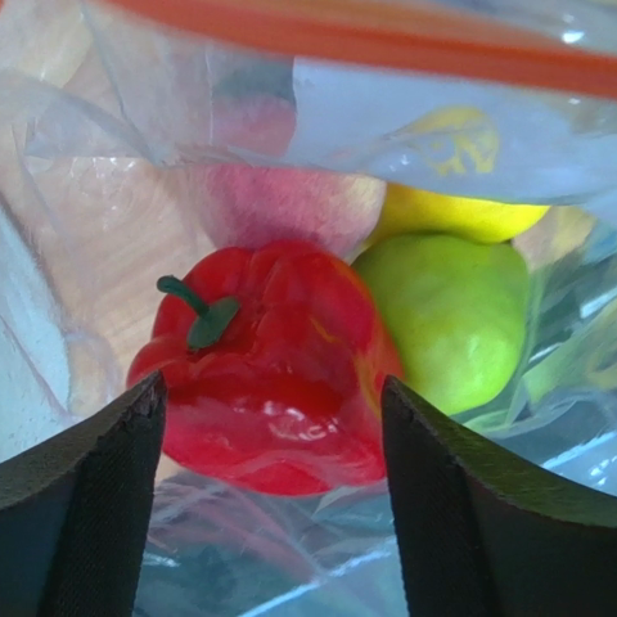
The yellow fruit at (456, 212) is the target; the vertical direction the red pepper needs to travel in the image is up.
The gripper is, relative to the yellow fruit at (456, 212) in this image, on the left.
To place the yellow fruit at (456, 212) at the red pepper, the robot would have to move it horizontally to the left in the image.
